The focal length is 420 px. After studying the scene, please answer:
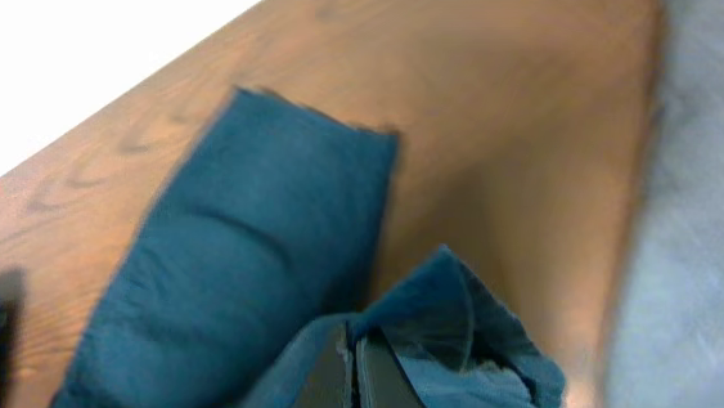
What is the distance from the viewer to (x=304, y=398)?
0.206 ft

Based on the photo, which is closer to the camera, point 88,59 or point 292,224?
point 292,224

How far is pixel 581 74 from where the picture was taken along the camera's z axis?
38.2cm

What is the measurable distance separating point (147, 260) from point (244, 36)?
0.318 meters

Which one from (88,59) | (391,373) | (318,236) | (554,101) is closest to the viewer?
(391,373)

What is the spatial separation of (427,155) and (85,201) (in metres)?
0.499

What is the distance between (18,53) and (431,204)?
21.47 inches

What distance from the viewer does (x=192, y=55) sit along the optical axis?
579 mm

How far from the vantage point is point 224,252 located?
1.568 feet

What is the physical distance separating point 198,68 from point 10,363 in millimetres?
488

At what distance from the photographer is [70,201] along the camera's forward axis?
60.3cm

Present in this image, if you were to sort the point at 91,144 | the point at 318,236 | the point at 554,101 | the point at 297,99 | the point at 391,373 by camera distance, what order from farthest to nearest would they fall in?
the point at 91,144, the point at 297,99, the point at 318,236, the point at 554,101, the point at 391,373

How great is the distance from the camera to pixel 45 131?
24.93 inches

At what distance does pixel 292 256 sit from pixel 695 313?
1.131 ft

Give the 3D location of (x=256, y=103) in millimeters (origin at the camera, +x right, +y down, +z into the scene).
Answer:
(-131, -125, 515)

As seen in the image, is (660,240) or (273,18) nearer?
(660,240)

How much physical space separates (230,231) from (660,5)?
0.479m

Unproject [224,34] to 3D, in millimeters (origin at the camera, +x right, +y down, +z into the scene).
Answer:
(-190, -234, 566)

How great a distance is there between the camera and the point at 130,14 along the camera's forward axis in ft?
1.695

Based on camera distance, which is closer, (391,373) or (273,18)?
(391,373)

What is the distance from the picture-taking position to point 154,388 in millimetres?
467

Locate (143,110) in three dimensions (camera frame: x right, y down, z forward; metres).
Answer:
(-0.315, -0.135, 0.590)

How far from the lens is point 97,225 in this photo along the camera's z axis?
0.569 m
